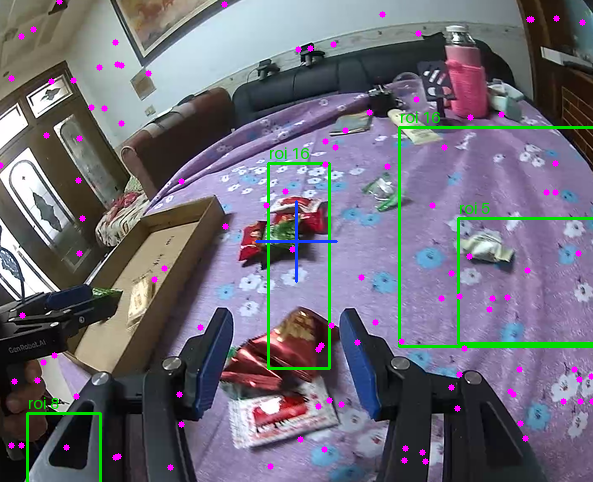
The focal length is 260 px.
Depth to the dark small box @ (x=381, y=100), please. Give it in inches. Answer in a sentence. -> As far as I can tell, the dark small box @ (x=381, y=100) is 18.5 inches from the camera.
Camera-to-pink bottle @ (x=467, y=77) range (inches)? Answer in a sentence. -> The pink bottle @ (x=467, y=77) has a depth from the camera of 12.3 inches.
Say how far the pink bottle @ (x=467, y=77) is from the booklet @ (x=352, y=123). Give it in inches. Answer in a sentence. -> A straight line from the pink bottle @ (x=467, y=77) to the booklet @ (x=352, y=123) would be 10.4 inches long.
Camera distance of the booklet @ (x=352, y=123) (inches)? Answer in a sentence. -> The booklet @ (x=352, y=123) appears at a camera distance of 19.4 inches.
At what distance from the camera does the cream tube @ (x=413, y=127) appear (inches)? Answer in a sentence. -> The range from the camera to the cream tube @ (x=413, y=127) is 14.6 inches.
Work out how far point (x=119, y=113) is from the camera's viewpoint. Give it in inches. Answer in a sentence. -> From the viewpoint of this photo, point (x=119, y=113) is 88.8 inches away.
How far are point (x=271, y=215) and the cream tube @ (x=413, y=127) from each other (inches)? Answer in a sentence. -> The distance of point (x=271, y=215) from the cream tube @ (x=413, y=127) is about 11.0 inches.
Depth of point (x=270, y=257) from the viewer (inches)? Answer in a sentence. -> The estimated depth of point (x=270, y=257) from the camera is 11.1 inches.
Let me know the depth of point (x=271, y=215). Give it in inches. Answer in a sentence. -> Looking through the camera, point (x=271, y=215) is about 13.7 inches away.
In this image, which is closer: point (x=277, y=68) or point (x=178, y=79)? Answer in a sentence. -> Depth-wise, of point (x=277, y=68) and point (x=178, y=79), the nearer is point (x=277, y=68).
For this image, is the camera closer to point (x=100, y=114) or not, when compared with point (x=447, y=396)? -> No
